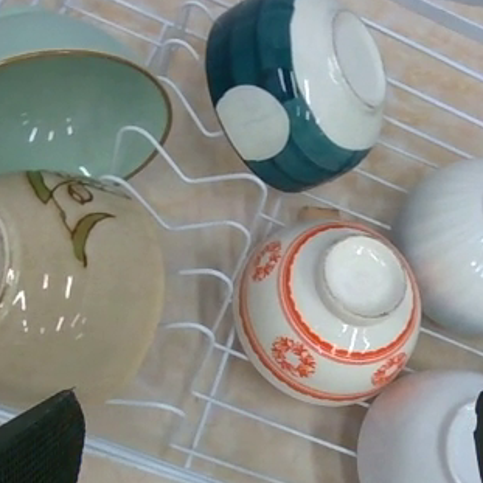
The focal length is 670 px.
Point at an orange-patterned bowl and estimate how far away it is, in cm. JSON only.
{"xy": [325, 286], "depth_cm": 34.3}
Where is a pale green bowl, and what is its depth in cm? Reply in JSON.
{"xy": [42, 84], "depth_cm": 33.8}
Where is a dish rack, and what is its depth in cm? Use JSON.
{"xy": [198, 410], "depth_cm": 39.5}
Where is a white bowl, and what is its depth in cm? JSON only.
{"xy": [480, 229], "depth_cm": 38.5}
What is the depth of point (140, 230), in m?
0.297
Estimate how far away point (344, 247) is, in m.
0.352
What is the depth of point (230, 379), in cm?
40.6
